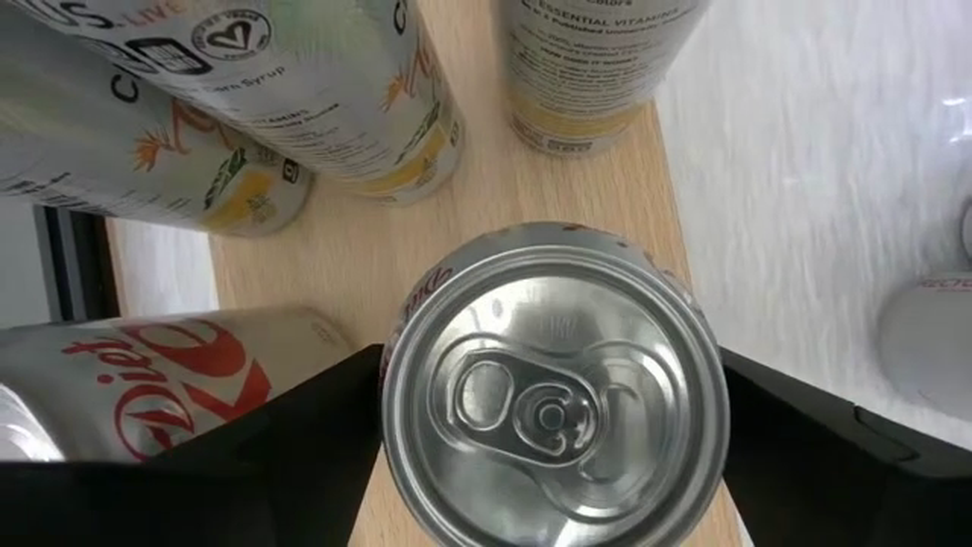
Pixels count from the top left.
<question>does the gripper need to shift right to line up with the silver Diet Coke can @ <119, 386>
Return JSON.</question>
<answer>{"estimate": false}</answer>
